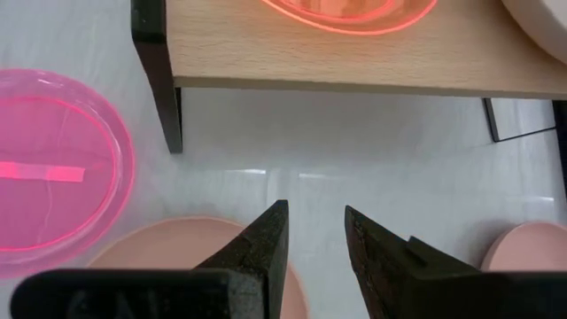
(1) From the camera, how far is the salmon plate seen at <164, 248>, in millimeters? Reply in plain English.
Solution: The camera sees the salmon plate seen at <164, 248> at a depth of 241 millimeters.
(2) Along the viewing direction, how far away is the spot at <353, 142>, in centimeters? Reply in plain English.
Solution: The depth of the spot at <353, 142> is 31.3 centimeters.
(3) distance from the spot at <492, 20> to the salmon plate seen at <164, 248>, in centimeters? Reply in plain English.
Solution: The estimated distance from the salmon plate seen at <164, 248> to the spot at <492, 20> is 30.3 centimeters.
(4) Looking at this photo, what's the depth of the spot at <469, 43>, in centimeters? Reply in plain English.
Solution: In camera coordinates, the spot at <469, 43> has a depth of 18.8 centimeters.
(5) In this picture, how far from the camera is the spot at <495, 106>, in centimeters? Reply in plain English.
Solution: The spot at <495, 106> appears at a camera distance of 37.8 centimeters.
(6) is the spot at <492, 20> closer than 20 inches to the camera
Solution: Yes
